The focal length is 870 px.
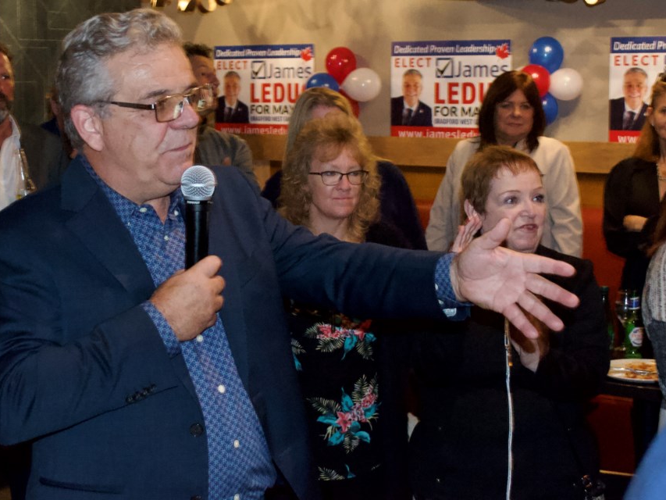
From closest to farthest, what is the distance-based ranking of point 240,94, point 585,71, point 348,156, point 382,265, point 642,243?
point 382,265 < point 348,156 < point 642,243 < point 585,71 < point 240,94

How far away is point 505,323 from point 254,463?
1089 millimetres

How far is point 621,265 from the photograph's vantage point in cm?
538

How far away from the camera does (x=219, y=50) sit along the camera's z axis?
9.01 m

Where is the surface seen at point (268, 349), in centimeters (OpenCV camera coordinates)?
(-14, 22, 191)

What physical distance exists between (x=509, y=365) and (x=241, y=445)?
1070 mm

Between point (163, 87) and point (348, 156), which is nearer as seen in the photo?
point (163, 87)

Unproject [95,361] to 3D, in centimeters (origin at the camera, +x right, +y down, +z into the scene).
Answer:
(-44, 21, 161)

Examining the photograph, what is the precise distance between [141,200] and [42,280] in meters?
0.29

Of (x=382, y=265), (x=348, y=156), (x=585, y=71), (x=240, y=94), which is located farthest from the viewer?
(x=240, y=94)

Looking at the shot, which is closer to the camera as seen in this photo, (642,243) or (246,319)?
(246,319)

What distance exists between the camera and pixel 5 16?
303 inches

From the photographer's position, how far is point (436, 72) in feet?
25.5

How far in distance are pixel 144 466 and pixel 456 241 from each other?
3.21ft

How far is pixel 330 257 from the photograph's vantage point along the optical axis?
2045 mm

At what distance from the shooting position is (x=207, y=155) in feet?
16.0

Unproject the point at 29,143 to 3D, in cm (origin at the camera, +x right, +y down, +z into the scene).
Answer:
(-143, -50, 408)

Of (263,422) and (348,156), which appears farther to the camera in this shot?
(348,156)

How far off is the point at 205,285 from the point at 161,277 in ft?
0.71

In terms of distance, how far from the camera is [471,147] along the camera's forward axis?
5.05 m

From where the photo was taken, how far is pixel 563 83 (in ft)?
23.4

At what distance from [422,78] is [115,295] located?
257 inches
